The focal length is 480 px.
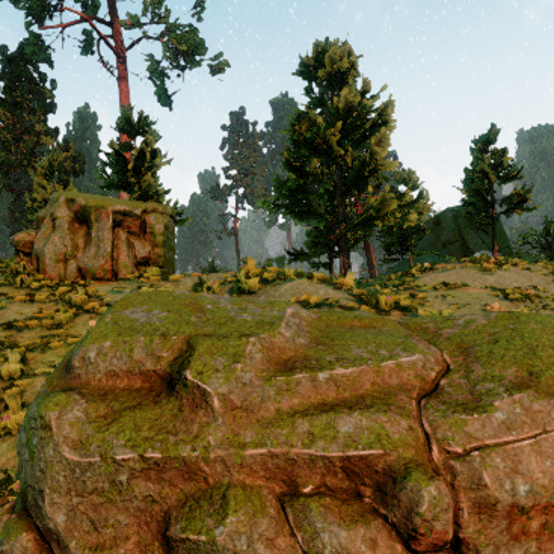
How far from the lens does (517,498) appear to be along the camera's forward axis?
3184 millimetres

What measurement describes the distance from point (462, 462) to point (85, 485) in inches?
100

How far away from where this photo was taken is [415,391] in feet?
12.3

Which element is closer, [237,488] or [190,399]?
[237,488]

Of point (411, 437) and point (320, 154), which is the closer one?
point (411, 437)

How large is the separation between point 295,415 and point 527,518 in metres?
1.64

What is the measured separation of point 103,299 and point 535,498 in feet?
31.2

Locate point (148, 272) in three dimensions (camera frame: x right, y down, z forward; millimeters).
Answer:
(-3539, -76, 12927)

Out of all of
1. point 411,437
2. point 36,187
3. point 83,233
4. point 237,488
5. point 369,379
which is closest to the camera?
point 237,488

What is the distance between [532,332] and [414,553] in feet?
7.53

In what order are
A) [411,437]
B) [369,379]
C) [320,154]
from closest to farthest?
1. [411,437]
2. [369,379]
3. [320,154]

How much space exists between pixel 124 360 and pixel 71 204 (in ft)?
36.9

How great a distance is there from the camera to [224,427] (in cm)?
327

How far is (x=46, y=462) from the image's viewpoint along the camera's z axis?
311 centimetres

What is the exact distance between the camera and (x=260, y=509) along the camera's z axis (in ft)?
9.92

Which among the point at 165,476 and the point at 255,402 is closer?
the point at 165,476

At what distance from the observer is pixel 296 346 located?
3.95m

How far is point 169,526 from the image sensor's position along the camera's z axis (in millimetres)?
2987

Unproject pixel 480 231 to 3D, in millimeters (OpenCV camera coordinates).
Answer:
(12854, -2634, 33436)

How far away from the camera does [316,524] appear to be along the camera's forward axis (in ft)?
9.83

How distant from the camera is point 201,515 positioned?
2959mm

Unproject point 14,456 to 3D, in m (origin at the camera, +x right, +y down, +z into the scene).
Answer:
(-3.74, 2.55, 6.23)

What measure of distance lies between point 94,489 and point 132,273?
1100cm
